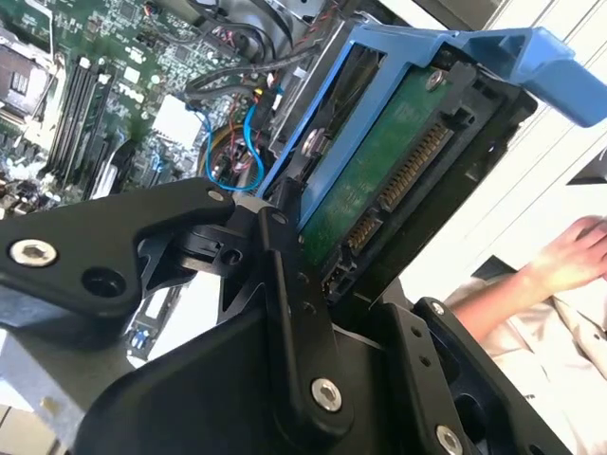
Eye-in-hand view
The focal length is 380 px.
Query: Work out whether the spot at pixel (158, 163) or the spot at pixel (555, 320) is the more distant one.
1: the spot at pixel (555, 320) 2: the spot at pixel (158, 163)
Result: 1: the spot at pixel (555, 320)
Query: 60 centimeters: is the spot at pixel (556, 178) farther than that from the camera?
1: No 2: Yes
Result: 1: No
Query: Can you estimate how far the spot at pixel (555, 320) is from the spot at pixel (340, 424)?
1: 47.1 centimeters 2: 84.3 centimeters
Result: 2: 84.3 centimeters
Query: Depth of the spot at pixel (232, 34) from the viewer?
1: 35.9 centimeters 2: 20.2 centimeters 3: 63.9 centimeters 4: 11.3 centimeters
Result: 1: 35.9 centimeters
